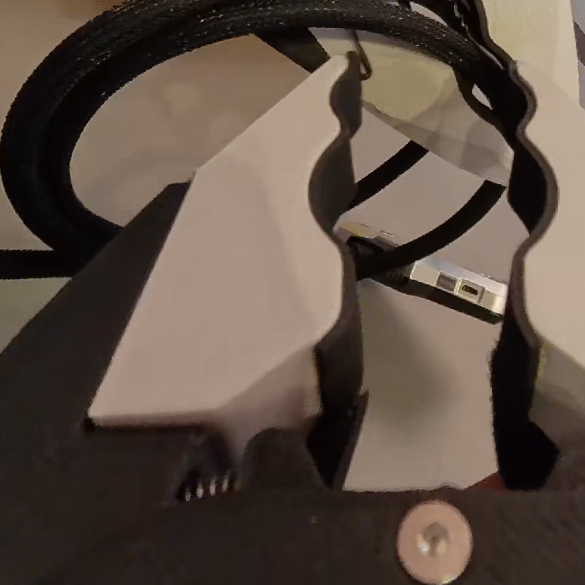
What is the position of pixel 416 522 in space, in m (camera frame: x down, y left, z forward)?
(0.019, -0.011, 0.058)

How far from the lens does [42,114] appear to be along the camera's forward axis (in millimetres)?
132

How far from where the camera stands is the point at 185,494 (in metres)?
0.069

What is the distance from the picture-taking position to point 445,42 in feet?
0.427

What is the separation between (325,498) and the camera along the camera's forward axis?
0.060 metres

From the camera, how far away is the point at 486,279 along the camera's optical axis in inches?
10.62

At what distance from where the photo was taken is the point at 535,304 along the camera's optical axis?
7.3 cm

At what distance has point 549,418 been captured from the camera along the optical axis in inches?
2.91

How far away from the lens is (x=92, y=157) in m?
0.365

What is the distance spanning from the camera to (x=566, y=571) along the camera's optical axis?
0.171ft
